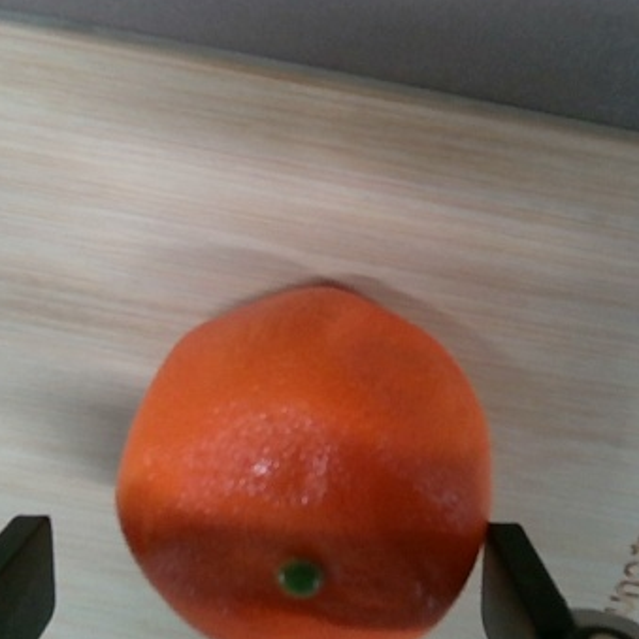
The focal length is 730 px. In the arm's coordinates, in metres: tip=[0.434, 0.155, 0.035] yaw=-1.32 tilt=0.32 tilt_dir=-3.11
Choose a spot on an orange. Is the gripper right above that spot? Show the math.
Orange: at (302, 483)
Where the gripper would land: (269, 561)
Error right in the picture ≈ 0.010 m
Error up in the picture ≈ 0.041 m
Picture right, in the arm's axes = (cos(yaw), sin(yaw)) = (cos(-1.32), sin(-1.32)) = (0.248, -0.969)
Picture up, in the arm's axes = (-sin(yaw), cos(yaw)) = (0.969, 0.248)
Move = error right × picture right + error up × picture up = 0.010 × (0.248, -0.969) + 0.041 × (0.969, 0.248) = (0.042, 0.000) m
New position = tip + move = (0.434, 0.155) + (0.042, 0.000) = (0.476, 0.155) m
Length of the move = √(0.042² + 0.000²) = 0.042 m
Lined up (within 0.02 m)? 0.042 ≥ 0.02, so no
